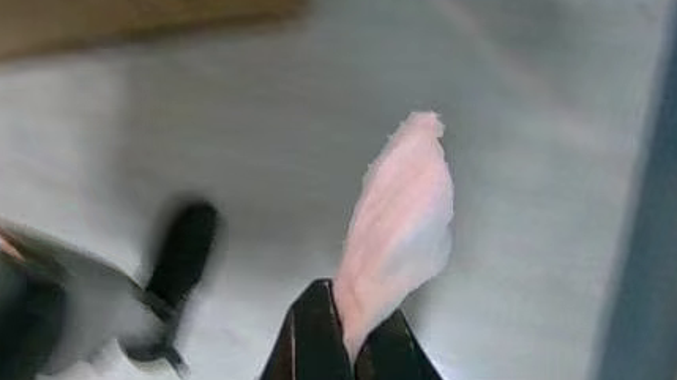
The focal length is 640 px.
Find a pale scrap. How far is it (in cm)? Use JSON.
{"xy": [400, 216], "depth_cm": 8.3}
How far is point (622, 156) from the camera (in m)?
0.56
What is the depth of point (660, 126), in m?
0.55
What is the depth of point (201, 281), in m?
0.65
